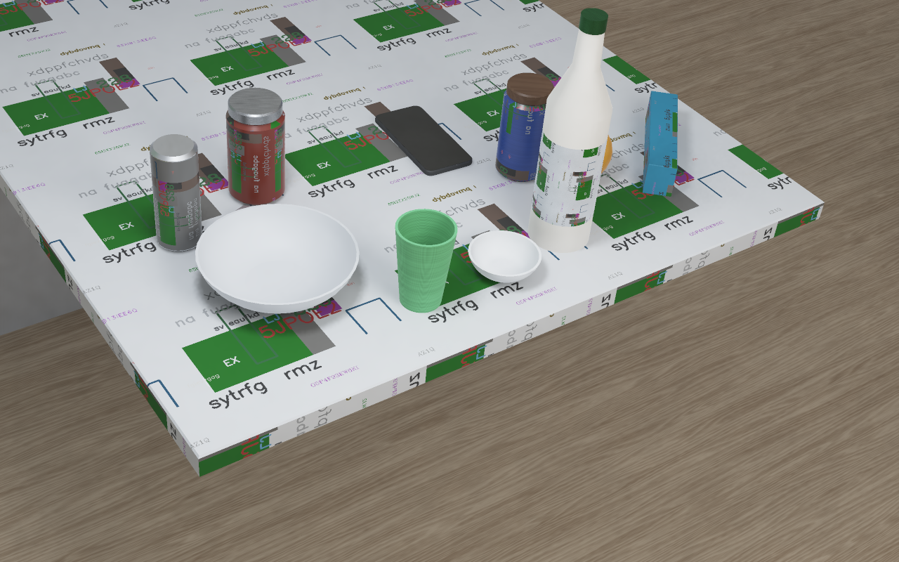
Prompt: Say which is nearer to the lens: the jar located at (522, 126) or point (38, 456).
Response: the jar located at (522, 126)

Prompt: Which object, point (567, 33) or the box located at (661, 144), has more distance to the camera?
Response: point (567, 33)

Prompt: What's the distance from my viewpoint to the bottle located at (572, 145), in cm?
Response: 148 cm

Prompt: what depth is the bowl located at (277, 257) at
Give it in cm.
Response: 153 cm

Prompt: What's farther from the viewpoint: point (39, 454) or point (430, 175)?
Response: point (39, 454)

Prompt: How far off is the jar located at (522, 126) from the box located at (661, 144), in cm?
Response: 20 cm

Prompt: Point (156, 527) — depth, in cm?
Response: 207 cm

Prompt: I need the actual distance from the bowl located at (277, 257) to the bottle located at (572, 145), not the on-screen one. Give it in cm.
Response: 37 cm

